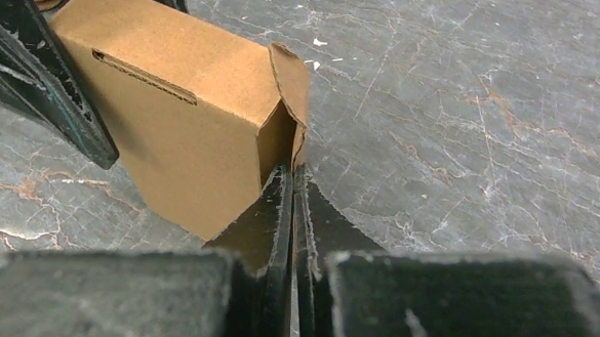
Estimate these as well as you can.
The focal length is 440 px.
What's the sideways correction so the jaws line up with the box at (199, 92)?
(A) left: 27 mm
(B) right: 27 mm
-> A
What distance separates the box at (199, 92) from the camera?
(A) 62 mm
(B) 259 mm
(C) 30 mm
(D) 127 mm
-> D
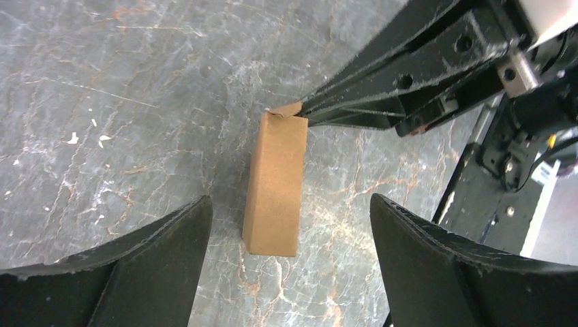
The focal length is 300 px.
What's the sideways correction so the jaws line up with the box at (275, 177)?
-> Left: 8 mm.
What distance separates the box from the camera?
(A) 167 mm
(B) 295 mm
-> A
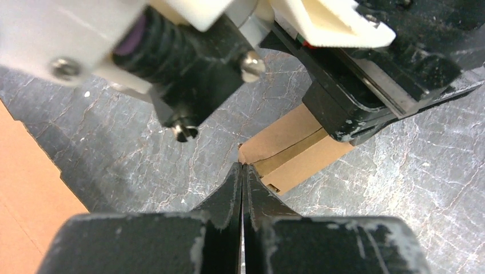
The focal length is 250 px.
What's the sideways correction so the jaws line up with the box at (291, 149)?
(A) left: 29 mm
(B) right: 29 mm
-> B
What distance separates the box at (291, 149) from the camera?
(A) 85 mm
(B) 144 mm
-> B
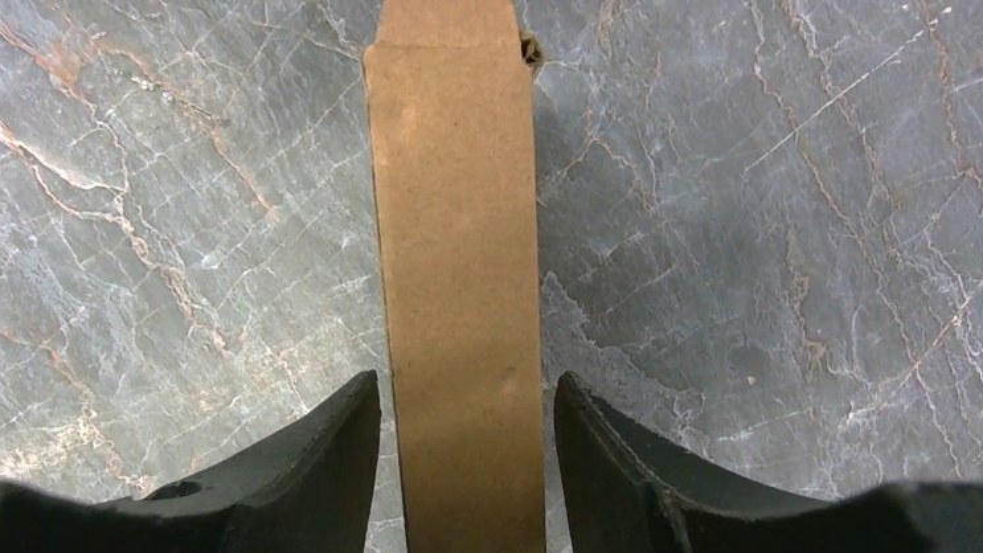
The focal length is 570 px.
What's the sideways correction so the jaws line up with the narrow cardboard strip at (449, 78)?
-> Left: 2 mm.
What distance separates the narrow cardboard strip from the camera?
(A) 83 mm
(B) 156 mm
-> A
